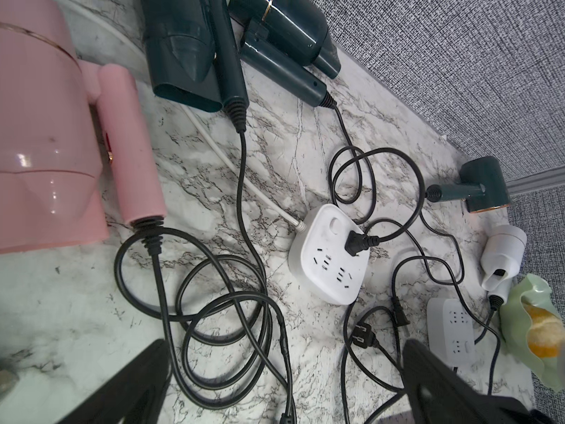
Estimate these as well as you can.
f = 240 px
Q1. What distance separates the pink dryer seen at <19, 146> from the point at <385, 123>?
Options: 24.1 cm | 48.1 cm
A1. 48.1 cm

Q2. Is the point at <216, 311> more than 37 cm from where the picture was taken?
Options: No | Yes
A2. No

Q3. What is the direct line distance between the point at <431, 84> and the point at <216, 311>?
Options: 36.0 cm | 92.9 cm | 149.2 cm | 57.9 cm
A3. 57.9 cm

Q4. the depth at the point at <431, 84>?
Options: 50.3 cm | 95.5 cm
A4. 50.3 cm

Q5. Looking at this photo, what's the depth of the pink dryer seen at <19, 146>?
Options: 25.0 cm | 13.3 cm | 47.1 cm | 88.8 cm
A5. 13.3 cm

